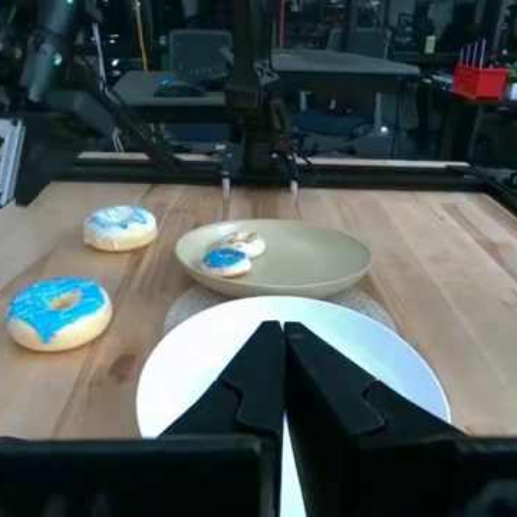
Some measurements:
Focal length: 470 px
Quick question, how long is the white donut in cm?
8.2 centimetres
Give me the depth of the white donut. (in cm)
52.5 centimetres
